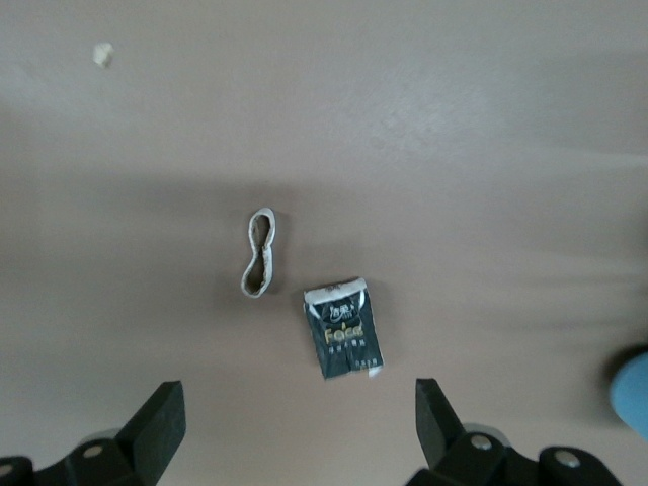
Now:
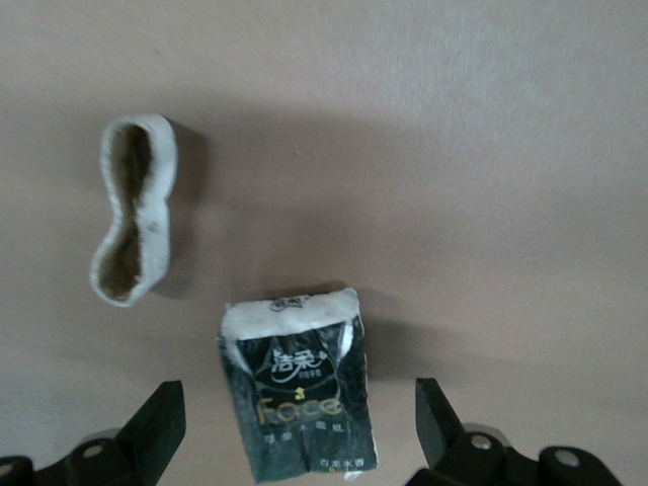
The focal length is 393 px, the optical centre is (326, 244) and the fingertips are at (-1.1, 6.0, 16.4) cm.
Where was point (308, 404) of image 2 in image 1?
[347, 330]
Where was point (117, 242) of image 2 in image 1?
[253, 266]
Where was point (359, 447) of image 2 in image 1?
[373, 352]
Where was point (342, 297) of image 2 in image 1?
[358, 281]
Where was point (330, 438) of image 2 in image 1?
[359, 350]
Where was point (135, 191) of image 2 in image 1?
[262, 243]
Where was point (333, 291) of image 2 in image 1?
[353, 280]
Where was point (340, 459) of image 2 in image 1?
[365, 359]
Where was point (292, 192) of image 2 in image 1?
[329, 235]
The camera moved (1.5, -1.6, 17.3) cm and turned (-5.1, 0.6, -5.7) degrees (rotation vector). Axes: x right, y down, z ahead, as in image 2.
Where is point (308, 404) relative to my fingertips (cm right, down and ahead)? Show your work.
In image 1: (347, 330)
Lens distortion: small
With the camera's turn undone = (347, 330) rotated by (5.1, -0.6, 5.7) degrees = (336, 295)
Parallax in y = 295 − 404 = -109 px
Pixels from centre = 295 − 244 = 51 px
Depth = (focal length × move down − pixels from centre × move ahead) ÷ parallax = (393 × (-1.6) − 51 × 17.3) ÷ (-109) = (-628.8 − 882.3) ÷ (-109) = -1511.1 ÷ (-109) = 13.9 cm
Right of the camera = (x − centre x) × depth ÷ focal length = (308 − 326) × 13.9 ÷ 393 = -0.6 cm
Down from the camera = (y − centre y) × depth ÷ focal length = (404 − 244) × 13.9 ÷ 393 = 5.7 cm
From the fingertips = (right, down, depth) − fingertips = (-0.6, 5.7, 13.9) − (-1.1, 6.0, 16.4) = (0.5, -0.3, -2.5) cm
Between the fingers? yes
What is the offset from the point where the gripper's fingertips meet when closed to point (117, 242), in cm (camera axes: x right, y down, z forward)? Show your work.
In image 1: (253, 266)
Lens distortion: small
With the camera's turn undone = (253, 266) rotated by (5.1, -0.6, 5.7) degrees = (249, 223)
Parallax in x = 249 − 117 = 132 px
Pixels from centre = 249 − 326 = -77 px
Depth = (focal length × move right − pixels from centre × move ahead) ÷ parallax = (393 × 1.5 − (-77) × 17.3) ÷ 132 = (589.5 − (-1332.1)) ÷ 132 = 1921.6 ÷ 132 = 14.6 cm
Right of the camera = (x − centre x) × depth ÷ focal length = (117 − 326) × 14.6 ÷ 393 = -7.8 cm
Down from the camera = (y − centre y) × depth ÷ focal length = (242 − 244) × 14.6 ÷ 393 = -0.1 cm
From the fingertips = (right, down, depth) − fingertips = (-7.8, -0.1, 14.6) − (-1.1, 6.0, 16.4) = (-6.7, -6.1, -1.8) cm
Between the fingers? no
